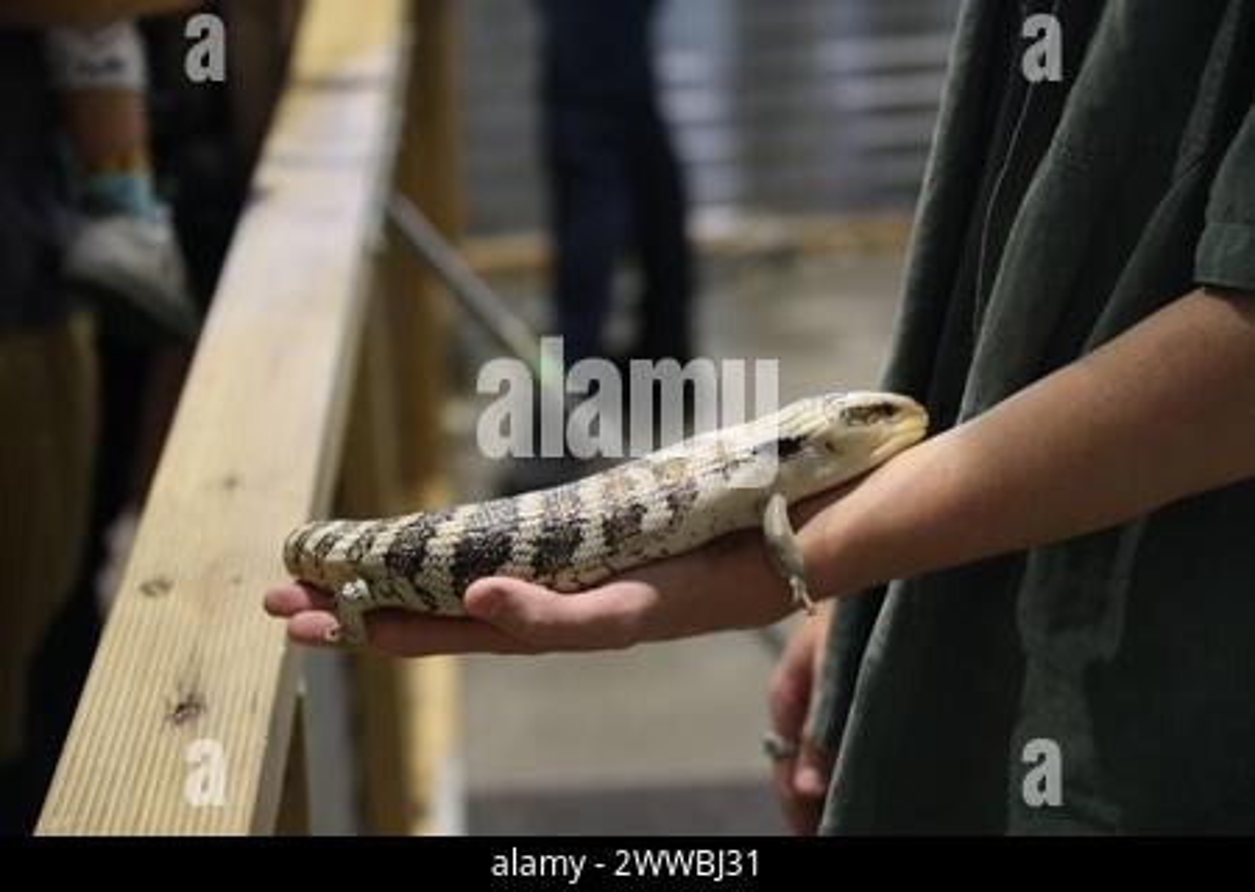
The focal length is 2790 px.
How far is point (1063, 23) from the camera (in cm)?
177.8
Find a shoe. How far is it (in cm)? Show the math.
Position in the image: (135, 277)
Endpoints: (85, 221), (188, 338)
Size in pixels = sqrt((188 - 85)^2 + (338 - 221)^2) = 156 px
Real size: about 15.0 cm
Distance from the camera = focal length * real size / size in pixels = 2790 * 15.0 / 156 = 268.3 cm
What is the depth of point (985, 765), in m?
1.923
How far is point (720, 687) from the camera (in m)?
3.956
